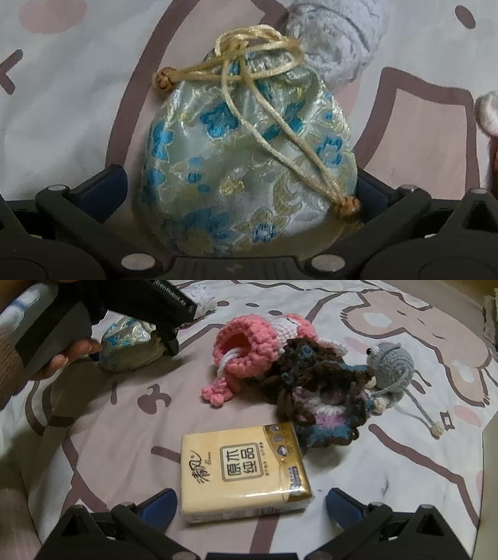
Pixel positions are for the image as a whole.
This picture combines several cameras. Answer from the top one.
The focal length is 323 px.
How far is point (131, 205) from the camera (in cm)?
13.8
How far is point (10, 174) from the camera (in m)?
0.134
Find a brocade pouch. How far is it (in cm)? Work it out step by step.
Location: (247, 159)
Endpoints: (147, 140), (348, 141)
Size in the image = √((348 - 147)² + (141 - 140)²) = 201 px
True size ≈ 7.9 cm
Depth = focal length × true size / size in the image = 323 × 7.9 / 201 = 12.7 cm
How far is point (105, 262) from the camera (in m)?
0.061
